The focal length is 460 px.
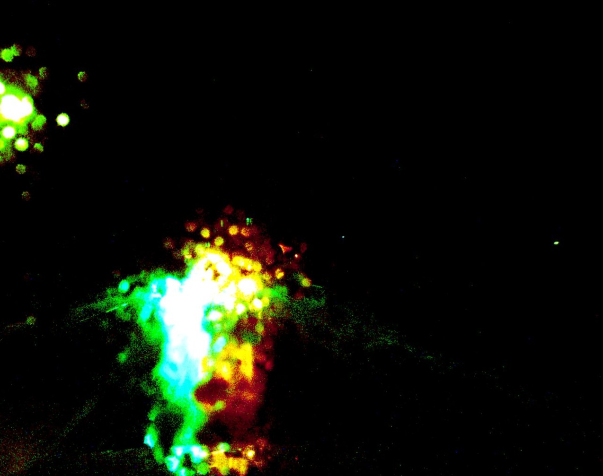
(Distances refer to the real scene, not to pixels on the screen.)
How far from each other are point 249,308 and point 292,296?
7946mm

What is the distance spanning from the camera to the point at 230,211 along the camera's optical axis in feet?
241

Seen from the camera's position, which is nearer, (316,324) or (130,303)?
(316,324)

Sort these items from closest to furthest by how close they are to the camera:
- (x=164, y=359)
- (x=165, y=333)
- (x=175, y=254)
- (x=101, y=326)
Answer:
1. (x=164, y=359)
2. (x=165, y=333)
3. (x=101, y=326)
4. (x=175, y=254)

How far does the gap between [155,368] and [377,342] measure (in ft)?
14.3

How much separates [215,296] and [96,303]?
39.6 ft

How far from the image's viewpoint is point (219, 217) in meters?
73.1

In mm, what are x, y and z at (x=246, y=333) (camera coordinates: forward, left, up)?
(10796, 1276, -2250)

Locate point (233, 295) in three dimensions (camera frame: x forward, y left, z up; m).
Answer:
(13.17, 1.95, -1.64)

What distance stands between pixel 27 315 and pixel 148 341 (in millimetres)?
8112

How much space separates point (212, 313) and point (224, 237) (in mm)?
60531

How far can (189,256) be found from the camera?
7143cm

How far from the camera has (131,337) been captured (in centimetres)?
991

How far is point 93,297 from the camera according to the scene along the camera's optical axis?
21.8 m

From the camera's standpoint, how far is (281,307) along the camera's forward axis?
17045 mm

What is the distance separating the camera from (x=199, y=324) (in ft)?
41.5

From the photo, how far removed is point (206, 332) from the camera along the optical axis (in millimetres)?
13039

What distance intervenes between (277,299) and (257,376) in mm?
14746

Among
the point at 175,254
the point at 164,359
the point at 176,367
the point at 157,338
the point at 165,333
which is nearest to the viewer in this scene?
the point at 176,367

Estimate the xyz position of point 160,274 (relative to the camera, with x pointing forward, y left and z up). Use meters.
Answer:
(71.10, 22.33, -5.75)

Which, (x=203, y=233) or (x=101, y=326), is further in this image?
(x=203, y=233)

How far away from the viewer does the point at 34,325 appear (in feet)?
43.1
